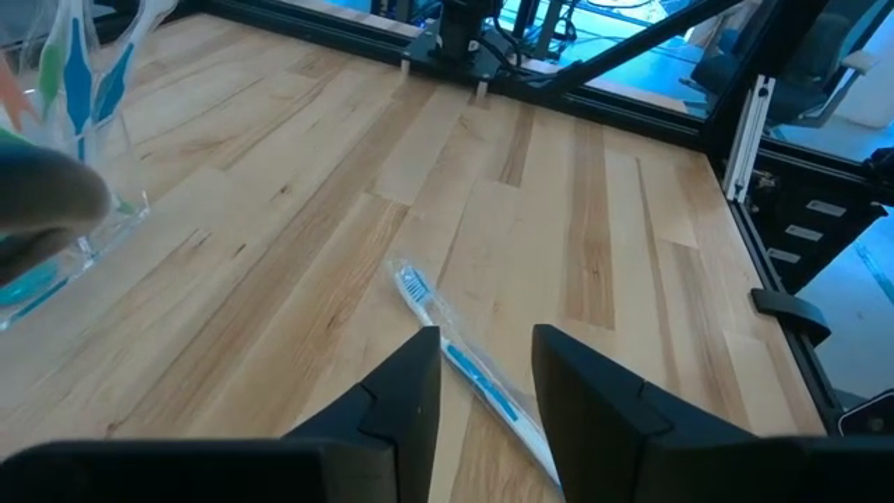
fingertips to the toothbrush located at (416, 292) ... 20 centimeters
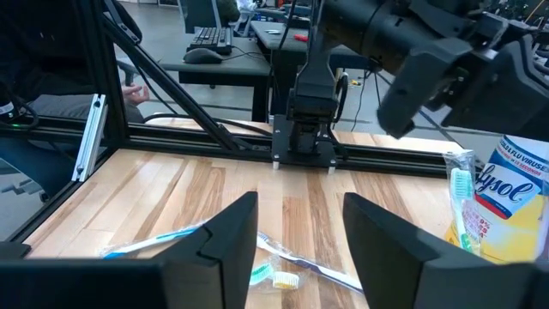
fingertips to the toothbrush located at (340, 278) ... 27 centimeters
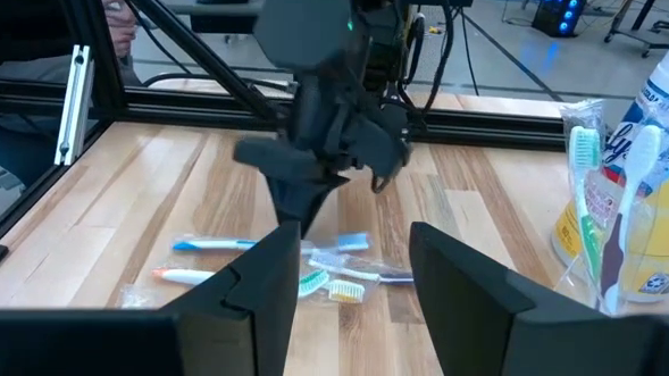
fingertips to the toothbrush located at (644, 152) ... 21 centimeters
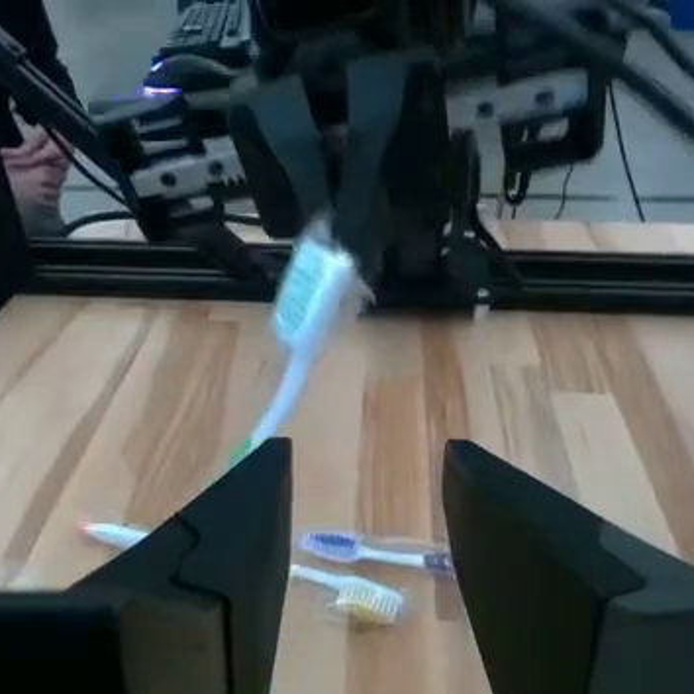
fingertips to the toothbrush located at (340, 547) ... 24 centimeters
